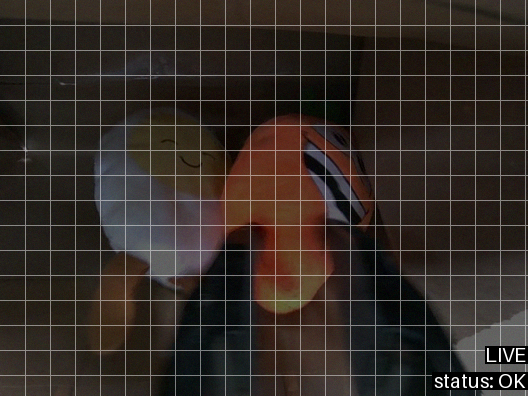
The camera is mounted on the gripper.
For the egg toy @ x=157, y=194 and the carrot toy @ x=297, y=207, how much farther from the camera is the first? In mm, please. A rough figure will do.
about 40mm
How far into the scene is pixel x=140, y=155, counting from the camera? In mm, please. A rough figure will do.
about 165mm
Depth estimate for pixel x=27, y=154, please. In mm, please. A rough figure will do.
about 248mm
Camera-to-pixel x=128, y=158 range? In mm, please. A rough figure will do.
about 163mm
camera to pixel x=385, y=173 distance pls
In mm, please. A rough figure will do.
about 140mm
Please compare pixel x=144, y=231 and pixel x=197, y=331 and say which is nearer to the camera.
pixel x=197, y=331
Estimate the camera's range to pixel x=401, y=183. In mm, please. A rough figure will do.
about 140mm
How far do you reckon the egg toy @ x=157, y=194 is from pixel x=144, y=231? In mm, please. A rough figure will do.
about 20mm
